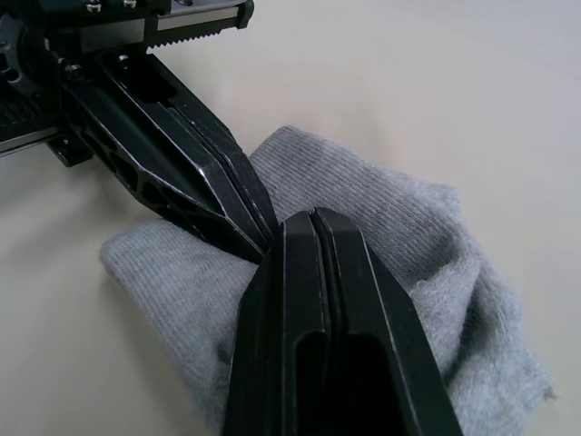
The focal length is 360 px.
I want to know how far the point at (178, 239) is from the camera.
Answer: about 0.095 meters
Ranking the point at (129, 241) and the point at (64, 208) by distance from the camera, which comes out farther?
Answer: the point at (64, 208)
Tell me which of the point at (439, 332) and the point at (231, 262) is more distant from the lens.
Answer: the point at (231, 262)
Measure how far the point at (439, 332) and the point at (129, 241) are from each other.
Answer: about 0.076 meters
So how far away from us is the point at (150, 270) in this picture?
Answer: about 0.083 meters
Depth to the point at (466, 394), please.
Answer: about 0.063 meters
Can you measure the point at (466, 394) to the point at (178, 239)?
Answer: about 0.074 meters
